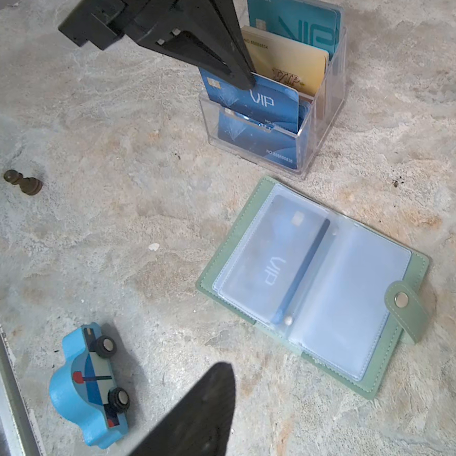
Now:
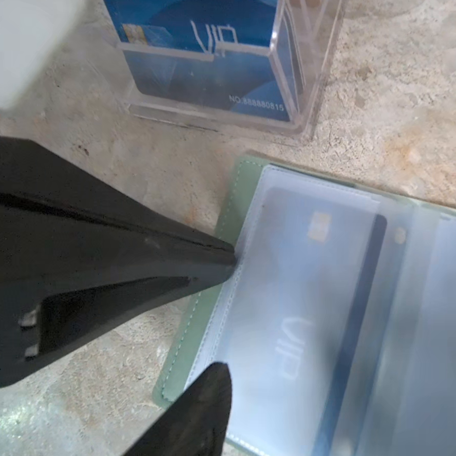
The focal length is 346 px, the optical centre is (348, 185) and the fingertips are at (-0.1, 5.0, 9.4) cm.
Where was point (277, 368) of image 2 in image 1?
[264, 279]
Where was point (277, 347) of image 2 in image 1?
[265, 269]
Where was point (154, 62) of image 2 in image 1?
[234, 123]
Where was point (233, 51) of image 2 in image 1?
[277, 131]
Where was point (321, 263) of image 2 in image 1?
[295, 235]
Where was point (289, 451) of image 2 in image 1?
[261, 318]
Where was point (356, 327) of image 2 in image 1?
[306, 266]
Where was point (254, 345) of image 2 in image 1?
[254, 266]
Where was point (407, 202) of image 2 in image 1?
[341, 216]
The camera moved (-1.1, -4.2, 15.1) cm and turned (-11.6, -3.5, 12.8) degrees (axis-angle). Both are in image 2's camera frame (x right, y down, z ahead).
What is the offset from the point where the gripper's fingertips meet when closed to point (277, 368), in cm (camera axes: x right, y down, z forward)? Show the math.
In image 1: (264, 279)
Lens distortion: small
Without the rotation = (264, 279) rotated by (11.6, 3.5, -12.8) degrees = (303, 220)
Disparity in y = 220 - 368 = -148 px
Pixels from centre = 220 - 185 = 35 px
Depth = (focal length * move down - pixels from centre * move ahead) / disparity = (346 * (-4.2) - 35 * 15.1) / (-148) = (-1453.2 - 528.5) / (-148) = -1981.7 / (-148) = 13.4 cm
Right of the camera ≈ -2.7 cm
Down from the camera ≈ 6.6 cm
From the fingertips = (right, down, depth) - fingertips = (-2.7, 6.6, 13.4) - (-0.1, 5.0, 9.4) = (-2.6, 1.6, 4.0) cm
If I closed now, would that point be between the fingertips? no
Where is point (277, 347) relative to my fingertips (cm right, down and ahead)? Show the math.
In image 1: (265, 269)
Lens distortion: small
Without the rotation = (265, 269) rotated by (11.6, 3.5, -12.8) degrees = (301, 211)
Disparity in y = 211 - 347 = -136 px
Pixels from centre = 211 - 185 = 26 px
Depth = (focal length * move down - pixels from centre * move ahead) / disparity = (346 * (-4.2) - 26 * 15.1) / (-136) = (-1453.2 - 392.6) / (-136) = -1845.8 / (-136) = 13.6 cm
Right of the camera ≈ -2.7 cm
Down from the camera ≈ 5.9 cm
From the fingertips = (right, down, depth) - fingertips = (-2.7, 5.9, 13.6) - (-0.1, 5.0, 9.4) = (-2.6, 0.9, 4.2) cm
If I closed now, would that point be between the fingertips? no
